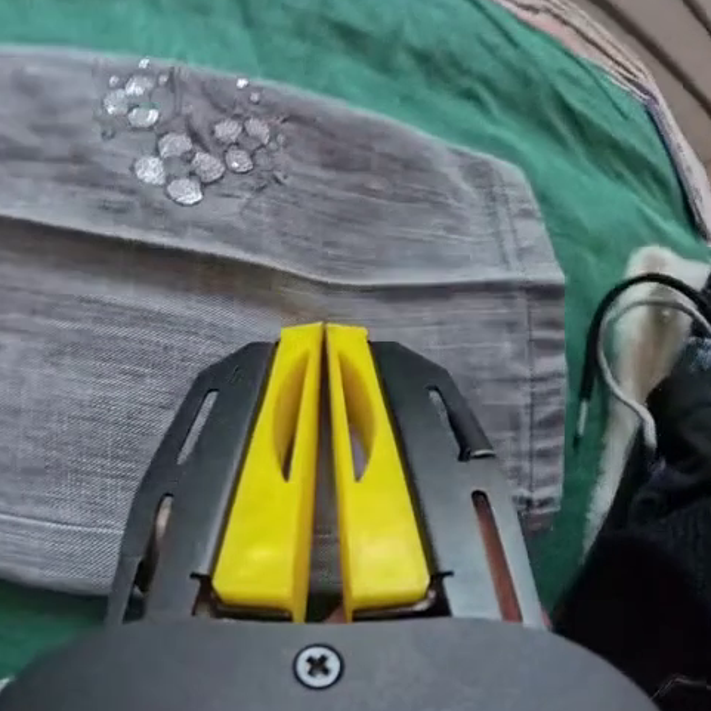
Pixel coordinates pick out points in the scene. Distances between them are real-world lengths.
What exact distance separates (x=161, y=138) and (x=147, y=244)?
7.7 cm

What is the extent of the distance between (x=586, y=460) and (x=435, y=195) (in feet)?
0.84

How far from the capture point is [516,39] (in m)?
0.46

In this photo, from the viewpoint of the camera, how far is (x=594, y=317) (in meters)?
0.38

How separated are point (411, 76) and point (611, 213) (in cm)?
29.1

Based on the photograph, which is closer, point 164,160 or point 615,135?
point 164,160

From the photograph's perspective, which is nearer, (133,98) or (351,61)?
(133,98)

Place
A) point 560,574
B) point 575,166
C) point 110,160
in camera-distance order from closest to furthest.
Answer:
1. point 110,160
2. point 560,574
3. point 575,166

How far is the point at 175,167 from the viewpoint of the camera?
0.728 ft

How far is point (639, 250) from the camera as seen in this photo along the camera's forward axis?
1.483 feet

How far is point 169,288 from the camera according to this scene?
0.678 ft

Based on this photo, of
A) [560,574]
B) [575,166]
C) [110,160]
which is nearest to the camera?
[110,160]

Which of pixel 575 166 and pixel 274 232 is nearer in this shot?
pixel 274 232

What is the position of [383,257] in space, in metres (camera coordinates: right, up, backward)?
(0.019, 0.065, -0.274)

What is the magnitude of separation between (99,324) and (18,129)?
150 mm

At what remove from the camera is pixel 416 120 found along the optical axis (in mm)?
338

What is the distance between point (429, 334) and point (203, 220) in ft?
0.52

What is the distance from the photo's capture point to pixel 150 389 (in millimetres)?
192

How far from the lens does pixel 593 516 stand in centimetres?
31.8

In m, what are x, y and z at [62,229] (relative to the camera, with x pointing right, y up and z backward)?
(-0.159, 0.070, -0.186)

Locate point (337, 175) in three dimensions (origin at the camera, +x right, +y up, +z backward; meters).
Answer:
(-0.011, 0.124, -0.270)

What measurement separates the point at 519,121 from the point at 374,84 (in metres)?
0.19

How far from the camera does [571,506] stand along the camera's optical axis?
31.3 centimetres
